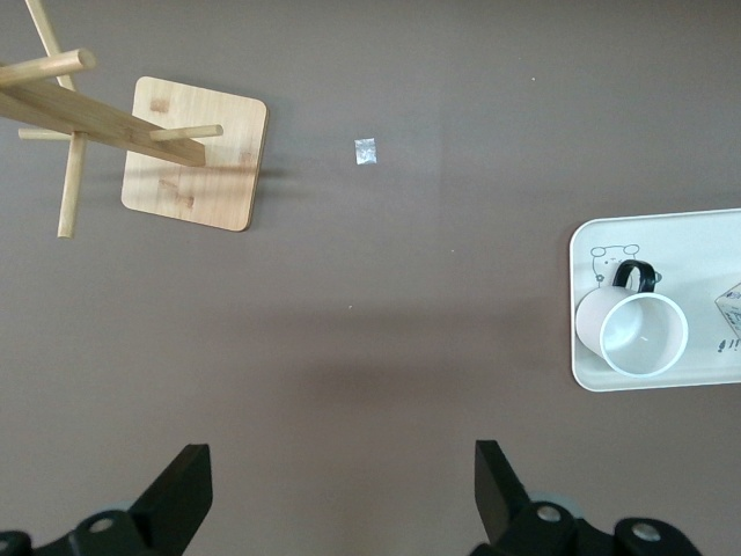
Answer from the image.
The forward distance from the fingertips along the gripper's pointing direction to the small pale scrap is 39cm.
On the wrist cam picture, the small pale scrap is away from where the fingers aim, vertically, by 19cm up.
